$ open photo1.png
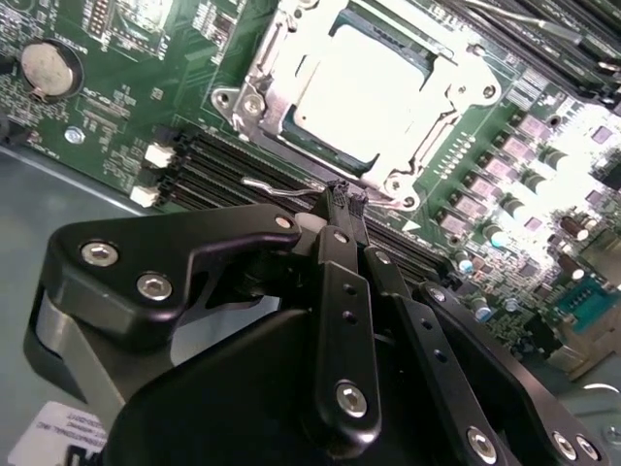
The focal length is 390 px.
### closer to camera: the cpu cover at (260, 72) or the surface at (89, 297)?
surface at (89, 297)

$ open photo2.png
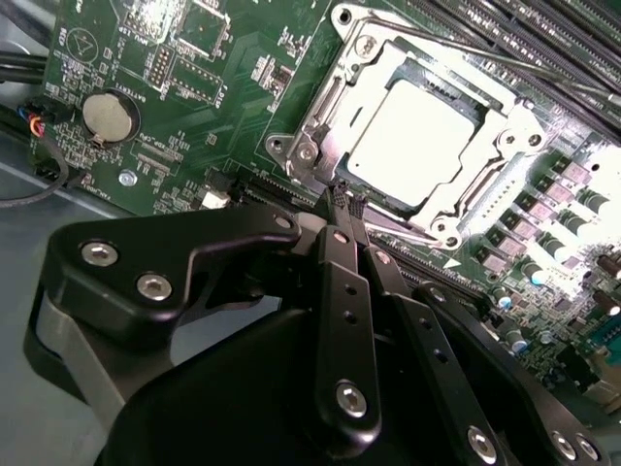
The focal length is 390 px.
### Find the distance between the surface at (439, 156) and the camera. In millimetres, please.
158

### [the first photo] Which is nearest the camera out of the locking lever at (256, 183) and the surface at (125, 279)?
surface at (125, 279)

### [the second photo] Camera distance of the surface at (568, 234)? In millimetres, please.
180

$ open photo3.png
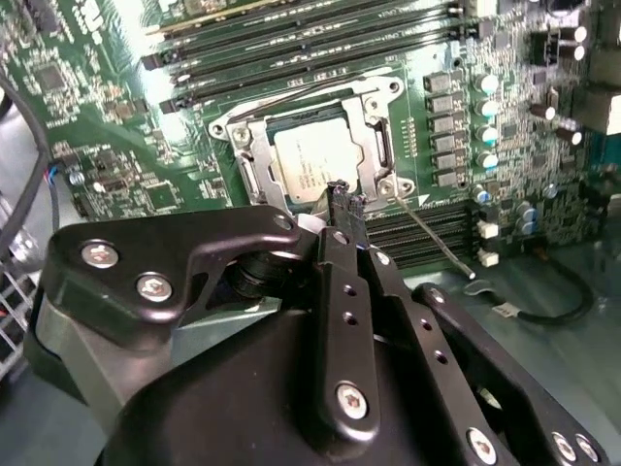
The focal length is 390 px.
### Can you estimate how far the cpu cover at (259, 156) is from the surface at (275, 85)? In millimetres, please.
36

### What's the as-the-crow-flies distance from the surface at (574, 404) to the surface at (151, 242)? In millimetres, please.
181

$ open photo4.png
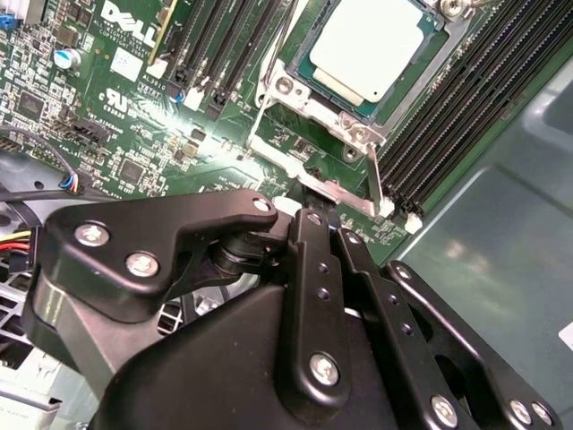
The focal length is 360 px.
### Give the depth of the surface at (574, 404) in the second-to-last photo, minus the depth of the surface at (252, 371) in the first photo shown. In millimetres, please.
90

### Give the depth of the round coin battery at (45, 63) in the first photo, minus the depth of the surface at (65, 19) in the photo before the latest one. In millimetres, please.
-29

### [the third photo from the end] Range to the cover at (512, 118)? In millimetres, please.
154

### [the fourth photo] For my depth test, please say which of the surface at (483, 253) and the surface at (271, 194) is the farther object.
surface at (271, 194)

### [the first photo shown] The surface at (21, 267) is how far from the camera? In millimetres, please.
190

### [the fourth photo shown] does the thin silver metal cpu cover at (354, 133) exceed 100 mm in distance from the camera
Yes

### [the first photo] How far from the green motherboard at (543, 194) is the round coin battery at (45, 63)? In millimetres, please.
214

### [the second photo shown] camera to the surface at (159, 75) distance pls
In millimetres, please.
154

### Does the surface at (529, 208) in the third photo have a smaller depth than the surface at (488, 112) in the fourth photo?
No

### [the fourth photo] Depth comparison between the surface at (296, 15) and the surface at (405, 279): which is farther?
surface at (296, 15)

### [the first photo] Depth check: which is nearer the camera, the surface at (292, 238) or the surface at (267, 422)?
surface at (267, 422)

